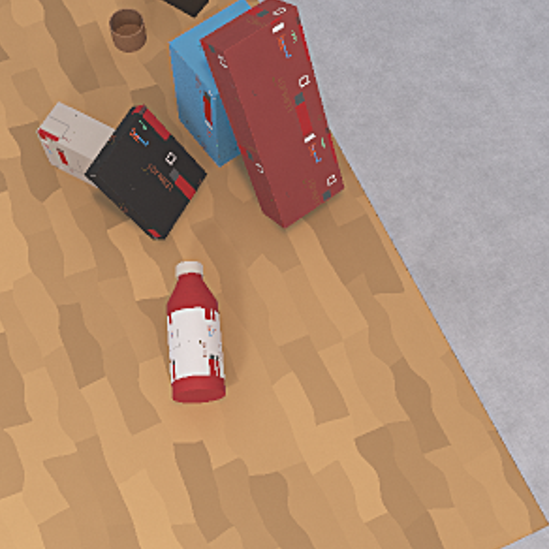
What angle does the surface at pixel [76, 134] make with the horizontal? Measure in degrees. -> 0
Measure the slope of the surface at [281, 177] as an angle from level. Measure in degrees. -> 61
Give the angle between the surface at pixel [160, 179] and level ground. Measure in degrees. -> 48
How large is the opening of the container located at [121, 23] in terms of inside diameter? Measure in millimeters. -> 40
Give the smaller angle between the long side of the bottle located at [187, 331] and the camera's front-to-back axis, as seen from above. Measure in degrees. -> 10
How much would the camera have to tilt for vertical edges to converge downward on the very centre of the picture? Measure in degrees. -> 24
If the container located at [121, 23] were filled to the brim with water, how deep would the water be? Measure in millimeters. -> 26
